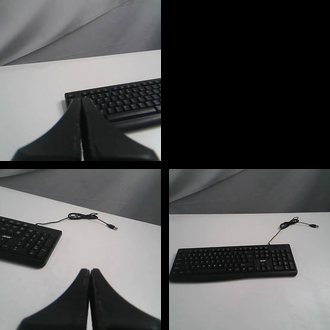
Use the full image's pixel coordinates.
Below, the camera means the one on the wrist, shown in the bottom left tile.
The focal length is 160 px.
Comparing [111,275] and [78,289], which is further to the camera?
[111,275]

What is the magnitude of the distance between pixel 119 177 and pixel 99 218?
0.497m

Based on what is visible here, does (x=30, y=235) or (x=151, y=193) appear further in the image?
(x=151, y=193)

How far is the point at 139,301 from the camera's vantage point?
1.086 ft

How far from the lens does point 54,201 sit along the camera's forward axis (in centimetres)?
68.3

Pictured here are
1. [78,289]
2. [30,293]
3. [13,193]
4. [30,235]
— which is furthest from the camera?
[13,193]

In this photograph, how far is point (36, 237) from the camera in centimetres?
41.1

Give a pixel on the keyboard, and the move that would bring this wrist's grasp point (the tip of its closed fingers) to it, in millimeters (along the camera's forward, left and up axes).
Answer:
[17, 237], offset (279, 156, 57)

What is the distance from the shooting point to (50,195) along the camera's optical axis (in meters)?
1.135

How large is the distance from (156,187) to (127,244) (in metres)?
0.654

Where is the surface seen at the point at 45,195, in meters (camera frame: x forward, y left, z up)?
(1.143, 0.239, 0.370)

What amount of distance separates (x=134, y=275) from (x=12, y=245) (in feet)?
0.947

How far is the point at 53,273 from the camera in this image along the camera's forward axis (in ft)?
1.168

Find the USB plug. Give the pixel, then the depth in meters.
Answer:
[113, 227], 0.571 meters

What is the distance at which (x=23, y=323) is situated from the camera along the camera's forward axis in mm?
55

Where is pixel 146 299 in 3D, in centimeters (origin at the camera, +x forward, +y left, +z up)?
(33.6, -13.4, -10.2)

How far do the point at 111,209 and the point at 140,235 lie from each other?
0.577 meters

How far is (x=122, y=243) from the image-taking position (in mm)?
502

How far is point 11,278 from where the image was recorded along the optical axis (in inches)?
12.89
